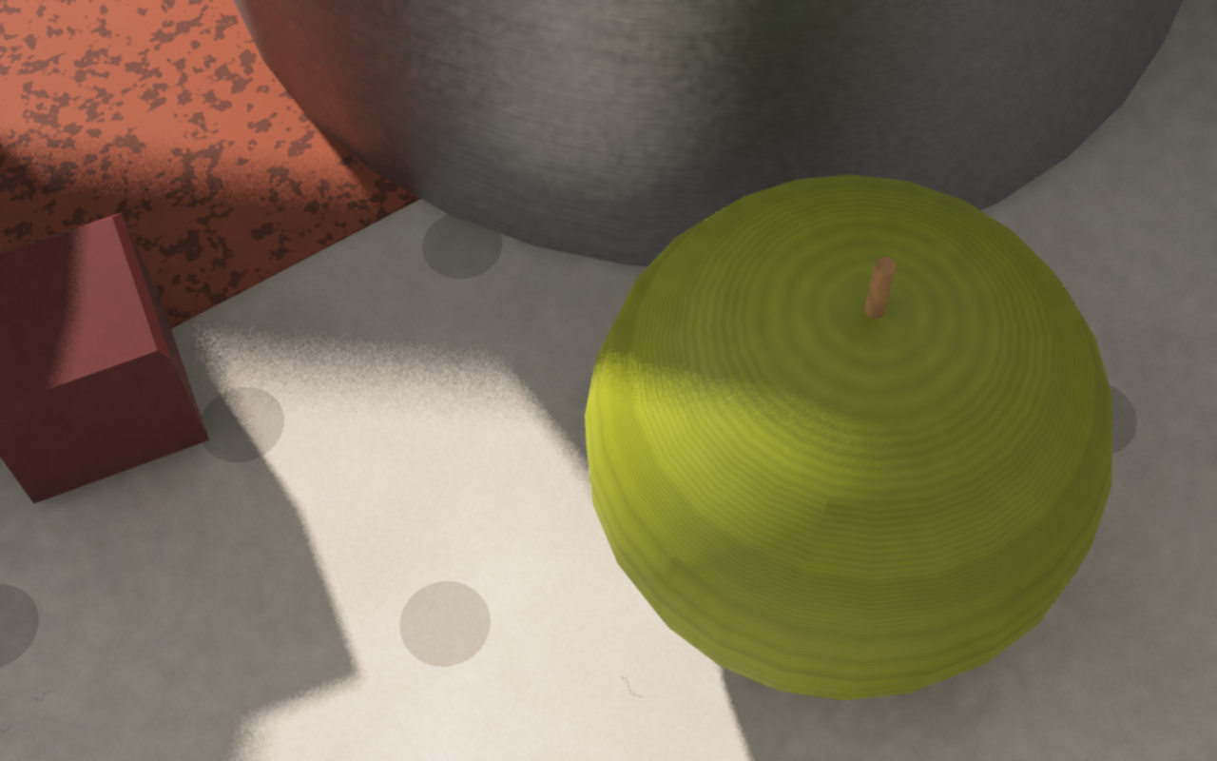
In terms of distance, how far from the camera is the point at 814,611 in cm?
21.2

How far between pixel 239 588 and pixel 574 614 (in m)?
0.05

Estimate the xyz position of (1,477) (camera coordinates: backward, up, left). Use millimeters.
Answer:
(-276, -16, 99)

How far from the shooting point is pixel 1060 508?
0.703 feet

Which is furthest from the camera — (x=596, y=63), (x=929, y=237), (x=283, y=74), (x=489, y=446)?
(x=283, y=74)

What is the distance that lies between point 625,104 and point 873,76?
37 millimetres

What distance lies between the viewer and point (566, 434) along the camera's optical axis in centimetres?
27.9

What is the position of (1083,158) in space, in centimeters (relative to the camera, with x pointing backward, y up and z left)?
(-30.5, 4.0, -8.5)

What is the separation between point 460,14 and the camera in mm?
247

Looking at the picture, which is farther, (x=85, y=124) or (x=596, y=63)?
(x=85, y=124)

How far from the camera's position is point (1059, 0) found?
0.25 meters

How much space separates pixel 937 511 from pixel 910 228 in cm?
3.8

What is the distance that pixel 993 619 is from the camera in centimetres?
21.7

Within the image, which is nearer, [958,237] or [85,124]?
[958,237]

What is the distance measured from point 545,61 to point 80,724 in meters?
0.12

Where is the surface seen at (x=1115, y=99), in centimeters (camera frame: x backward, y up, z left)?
(-30.3, 5.0, -9.1)

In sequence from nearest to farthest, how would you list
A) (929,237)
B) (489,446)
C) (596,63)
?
1. (929,237)
2. (596,63)
3. (489,446)

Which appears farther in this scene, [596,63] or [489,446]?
[489,446]

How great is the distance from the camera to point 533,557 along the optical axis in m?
0.27

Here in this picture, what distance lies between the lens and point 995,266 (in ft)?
0.72

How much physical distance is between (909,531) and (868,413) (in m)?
0.01

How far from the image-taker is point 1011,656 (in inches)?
10.23

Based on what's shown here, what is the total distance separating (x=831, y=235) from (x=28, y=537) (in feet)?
0.46
